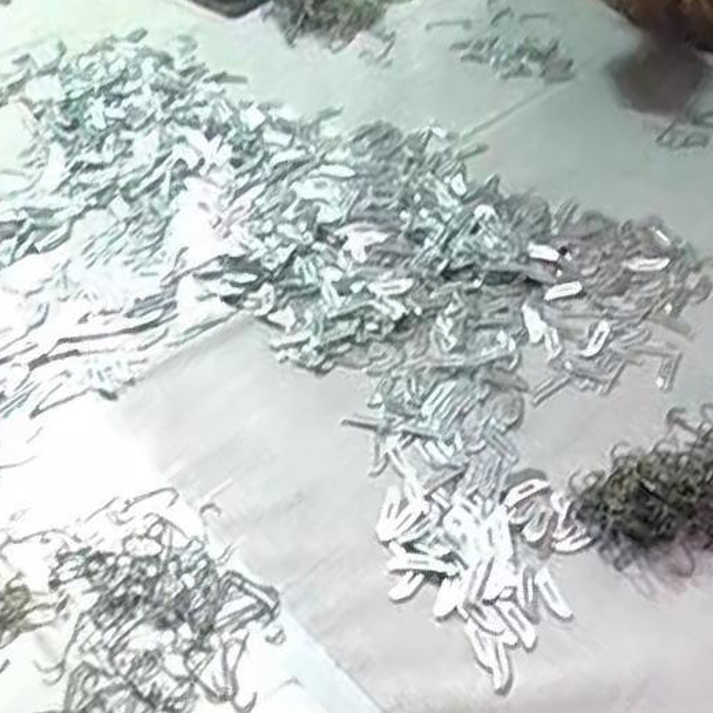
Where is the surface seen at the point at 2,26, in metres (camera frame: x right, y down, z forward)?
(-0.415, -0.386, 1.141)

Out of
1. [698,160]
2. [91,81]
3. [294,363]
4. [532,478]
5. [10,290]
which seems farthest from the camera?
[91,81]

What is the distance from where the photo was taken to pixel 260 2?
1137 millimetres

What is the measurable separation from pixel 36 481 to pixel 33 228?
288 mm

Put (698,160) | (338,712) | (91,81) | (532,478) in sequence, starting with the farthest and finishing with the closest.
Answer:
(91,81) → (698,160) → (532,478) → (338,712)

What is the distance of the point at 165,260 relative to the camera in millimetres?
807

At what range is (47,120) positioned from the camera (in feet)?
3.191

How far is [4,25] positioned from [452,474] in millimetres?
848

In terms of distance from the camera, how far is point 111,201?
2.865ft

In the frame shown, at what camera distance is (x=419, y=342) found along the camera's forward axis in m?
0.717

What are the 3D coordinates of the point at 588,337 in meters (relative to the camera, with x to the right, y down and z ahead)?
(0.174, -0.014, 0.709)

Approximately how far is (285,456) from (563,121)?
48.3cm

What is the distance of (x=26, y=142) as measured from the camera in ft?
3.135

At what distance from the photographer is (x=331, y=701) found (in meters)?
0.521

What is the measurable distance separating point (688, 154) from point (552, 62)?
187 millimetres

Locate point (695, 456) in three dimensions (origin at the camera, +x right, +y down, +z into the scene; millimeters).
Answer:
(224, 66, 623)

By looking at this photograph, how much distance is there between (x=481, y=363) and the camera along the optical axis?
0.695 metres

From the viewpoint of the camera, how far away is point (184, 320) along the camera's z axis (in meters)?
0.754

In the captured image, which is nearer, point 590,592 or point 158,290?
point 590,592

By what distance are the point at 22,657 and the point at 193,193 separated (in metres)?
0.446

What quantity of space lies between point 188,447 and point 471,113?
0.501 meters

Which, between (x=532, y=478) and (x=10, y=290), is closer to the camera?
(x=532, y=478)

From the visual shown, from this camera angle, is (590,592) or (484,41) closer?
(590,592)
